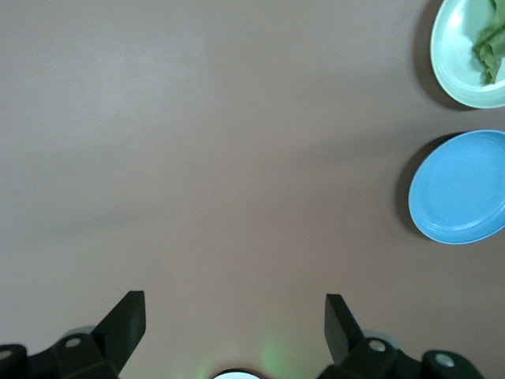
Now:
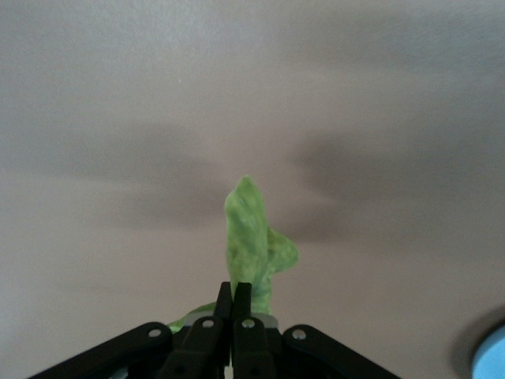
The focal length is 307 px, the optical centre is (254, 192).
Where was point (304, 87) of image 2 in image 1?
[224, 38]
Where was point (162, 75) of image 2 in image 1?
[140, 56]
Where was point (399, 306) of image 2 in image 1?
[344, 180]
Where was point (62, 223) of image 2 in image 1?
[97, 181]
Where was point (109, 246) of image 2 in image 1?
[131, 190]
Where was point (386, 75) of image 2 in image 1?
[267, 17]
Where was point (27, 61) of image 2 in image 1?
[61, 71]
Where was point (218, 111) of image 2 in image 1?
[178, 69]
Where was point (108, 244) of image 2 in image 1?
[130, 188]
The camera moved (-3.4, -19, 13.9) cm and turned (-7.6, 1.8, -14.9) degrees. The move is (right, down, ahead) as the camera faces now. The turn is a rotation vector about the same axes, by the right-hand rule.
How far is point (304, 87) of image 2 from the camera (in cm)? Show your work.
In image 1: (224, 38)
Lens distortion: small
Without the rotation = (224, 38) rotated by (7.6, -1.8, 14.9) degrees = (261, -21)
Shift in y = -21 - 87 = -108 px
Pixels from centre = -21 - 192 = -213 px
Depth = (focal length * move down - pixels from centre * move ahead) / shift = (307 * (-19) - (-213) * 13.9) / (-108) = (-5833 - (-2960.7)) / (-108) = -2872.3 / (-108) = 26.6 cm
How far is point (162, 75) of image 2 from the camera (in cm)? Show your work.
In image 1: (140, 56)
Lens distortion: small
Without the rotation = (140, 56) rotated by (7.6, -1.8, 14.9) degrees = (168, -27)
Shift in y = -27 - 75 = -102 px
Pixels from centre = -27 - 192 = -219 px
Depth = (focal length * move down - pixels from centre * move ahead) / shift = (307 * (-19) - (-219) * 13.9) / (-102) = (-5833 - (-3044.1)) / (-102) = -2788.9 / (-102) = 27.3 cm
